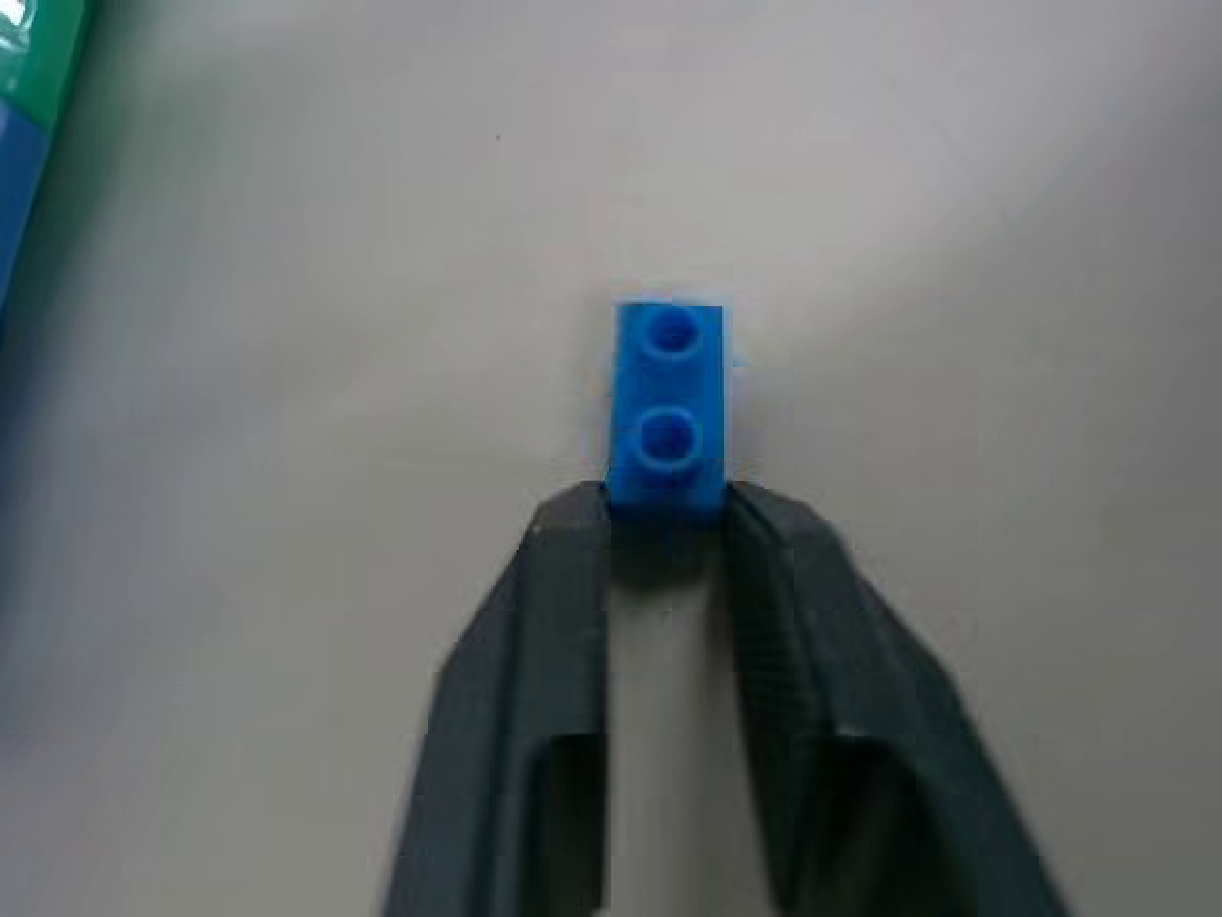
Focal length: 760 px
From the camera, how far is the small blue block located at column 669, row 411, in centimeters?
9.0

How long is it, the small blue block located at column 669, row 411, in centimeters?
2.8

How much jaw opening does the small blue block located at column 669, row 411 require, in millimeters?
14

